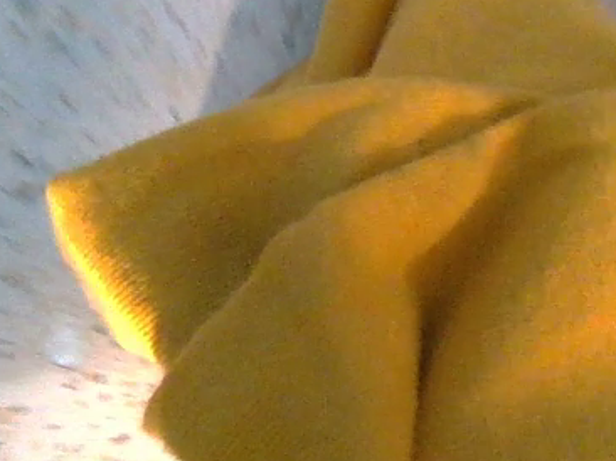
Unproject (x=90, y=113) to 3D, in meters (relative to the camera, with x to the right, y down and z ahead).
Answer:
(-0.045, -0.024, 0.138)

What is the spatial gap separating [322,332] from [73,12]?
10.1 cm

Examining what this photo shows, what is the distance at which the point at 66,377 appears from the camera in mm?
139

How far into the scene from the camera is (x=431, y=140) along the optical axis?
0.273 ft

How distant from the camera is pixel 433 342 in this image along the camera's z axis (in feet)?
0.25

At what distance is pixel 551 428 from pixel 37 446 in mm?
110

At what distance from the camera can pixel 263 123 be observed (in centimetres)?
8.8

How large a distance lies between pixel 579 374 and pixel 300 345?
0.102 ft

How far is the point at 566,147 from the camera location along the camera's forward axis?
7.5 centimetres

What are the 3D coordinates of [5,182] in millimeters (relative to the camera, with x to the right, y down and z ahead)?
(-61, -10, 136)

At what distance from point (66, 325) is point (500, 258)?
97mm

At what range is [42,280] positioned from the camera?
13.8 cm

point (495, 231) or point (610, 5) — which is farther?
point (610, 5)

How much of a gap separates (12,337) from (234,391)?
0.09m

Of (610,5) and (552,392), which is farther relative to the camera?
(610,5)

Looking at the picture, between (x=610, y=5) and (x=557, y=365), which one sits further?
(x=610, y=5)

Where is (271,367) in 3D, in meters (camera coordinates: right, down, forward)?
(-0.004, 0.014, 0.068)

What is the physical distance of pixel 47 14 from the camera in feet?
0.45

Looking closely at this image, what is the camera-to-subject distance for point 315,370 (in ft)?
0.22

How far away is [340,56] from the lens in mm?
130
